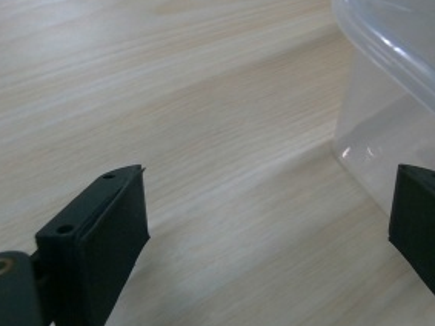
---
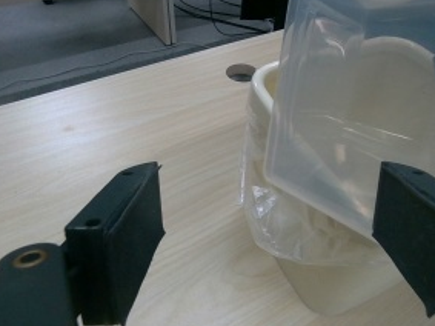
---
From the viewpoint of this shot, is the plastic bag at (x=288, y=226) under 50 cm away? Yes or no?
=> yes
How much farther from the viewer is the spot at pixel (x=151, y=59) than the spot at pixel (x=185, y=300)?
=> about 156.4 cm
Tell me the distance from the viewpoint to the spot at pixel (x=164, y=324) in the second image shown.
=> about 26.4 cm
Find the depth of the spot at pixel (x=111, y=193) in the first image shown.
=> about 8.1 cm
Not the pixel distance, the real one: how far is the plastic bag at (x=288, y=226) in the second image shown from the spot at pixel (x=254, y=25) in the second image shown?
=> about 208.1 cm
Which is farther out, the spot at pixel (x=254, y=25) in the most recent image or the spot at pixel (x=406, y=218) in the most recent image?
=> the spot at pixel (x=254, y=25) in the most recent image
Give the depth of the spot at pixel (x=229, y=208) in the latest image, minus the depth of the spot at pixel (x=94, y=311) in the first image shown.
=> 26.8 cm
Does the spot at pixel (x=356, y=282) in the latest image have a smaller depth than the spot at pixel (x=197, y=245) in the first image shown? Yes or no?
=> no
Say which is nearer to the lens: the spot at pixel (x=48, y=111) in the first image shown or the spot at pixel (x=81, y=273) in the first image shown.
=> the spot at pixel (x=81, y=273) in the first image shown
